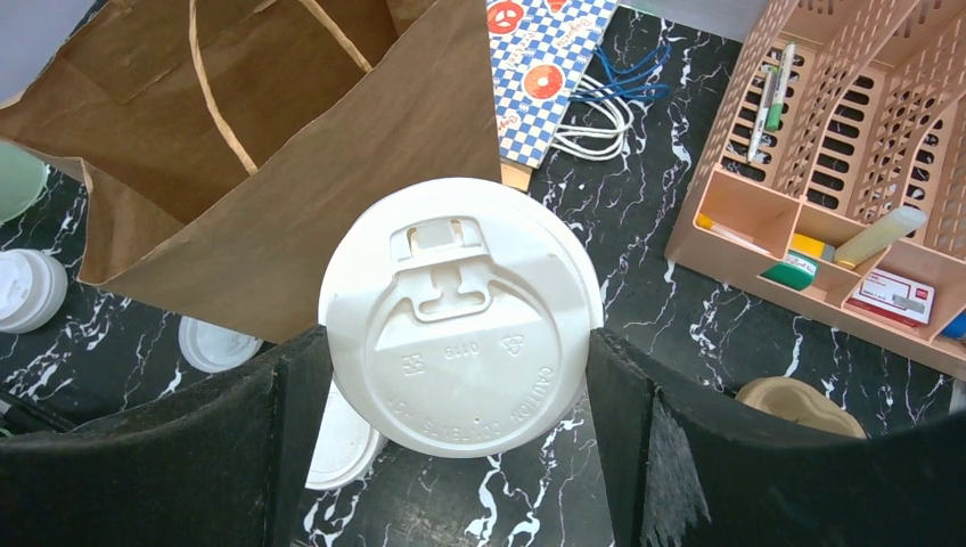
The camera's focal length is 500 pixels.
The gap between the jaw tips and the round white plastic sip lid seen at <460, 310> is about 1.3 cm.
The gap between the jaw tips and the brown paper bag seen at <146, 153> is about 28.1 cm.
